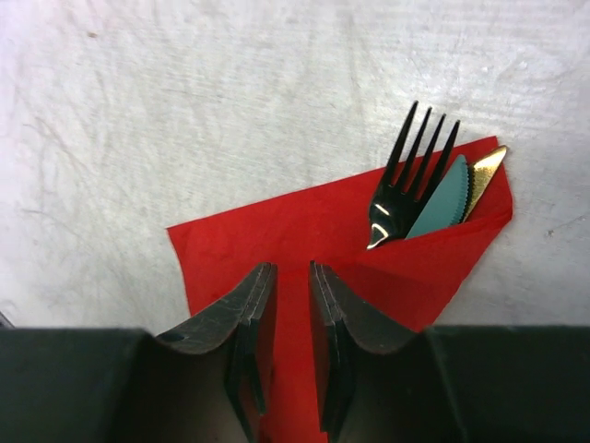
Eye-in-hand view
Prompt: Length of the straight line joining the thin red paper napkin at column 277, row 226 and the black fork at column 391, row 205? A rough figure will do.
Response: 66 mm.

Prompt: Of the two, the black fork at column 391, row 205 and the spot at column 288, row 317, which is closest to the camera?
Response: The black fork at column 391, row 205.

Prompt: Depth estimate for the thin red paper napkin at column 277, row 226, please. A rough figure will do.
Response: 196 mm.

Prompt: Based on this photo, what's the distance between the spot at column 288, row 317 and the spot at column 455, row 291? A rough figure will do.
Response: 88 mm.

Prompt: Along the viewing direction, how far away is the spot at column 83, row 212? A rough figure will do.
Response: 318 mm.

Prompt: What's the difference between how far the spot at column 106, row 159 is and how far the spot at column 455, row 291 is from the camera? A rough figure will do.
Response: 137 mm.

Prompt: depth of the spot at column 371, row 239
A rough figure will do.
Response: 163 mm.

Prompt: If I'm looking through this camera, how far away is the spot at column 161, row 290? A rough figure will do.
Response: 266 mm.

